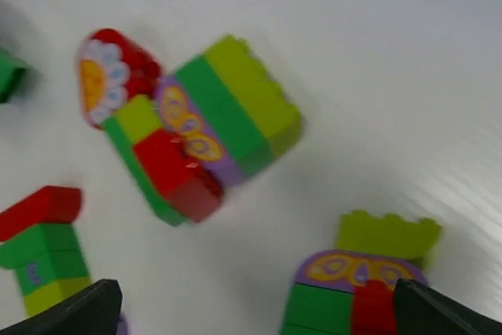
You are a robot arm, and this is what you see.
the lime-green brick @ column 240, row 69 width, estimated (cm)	2.0
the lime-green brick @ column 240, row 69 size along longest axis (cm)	6.7
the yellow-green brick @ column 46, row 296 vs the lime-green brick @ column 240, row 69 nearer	lime-green brick
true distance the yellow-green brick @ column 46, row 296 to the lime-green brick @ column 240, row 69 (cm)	18.1
